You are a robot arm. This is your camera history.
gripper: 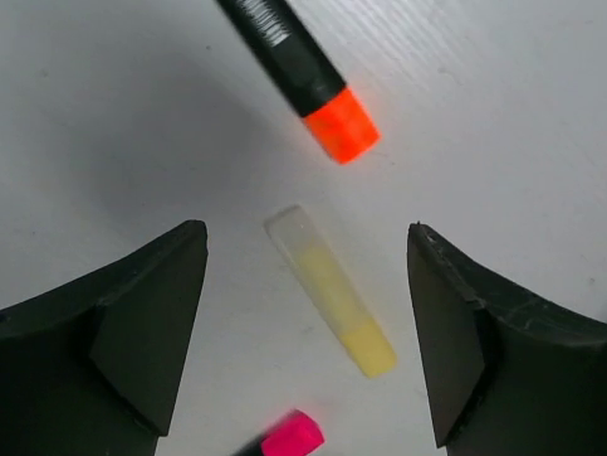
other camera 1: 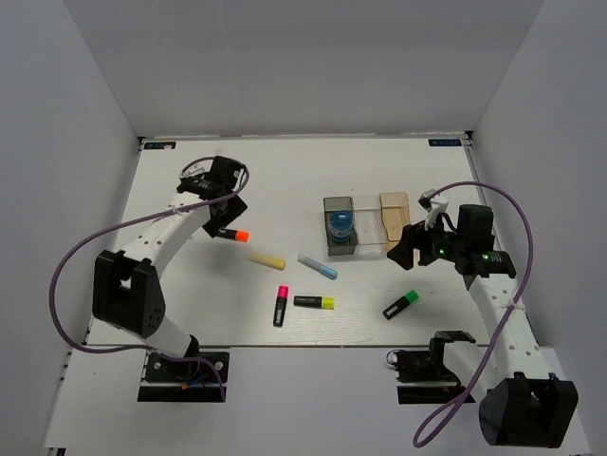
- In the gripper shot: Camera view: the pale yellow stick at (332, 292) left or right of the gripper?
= right
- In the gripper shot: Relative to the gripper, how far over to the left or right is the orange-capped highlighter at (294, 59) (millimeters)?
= left 8
